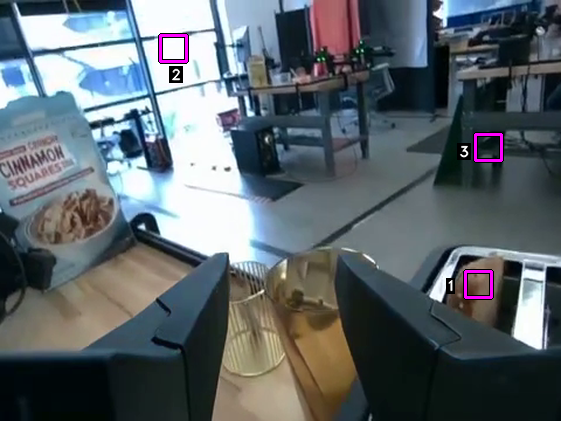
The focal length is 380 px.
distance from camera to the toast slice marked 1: 0.20m.
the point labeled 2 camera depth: 4.99m.
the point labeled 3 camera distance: 3.34m.
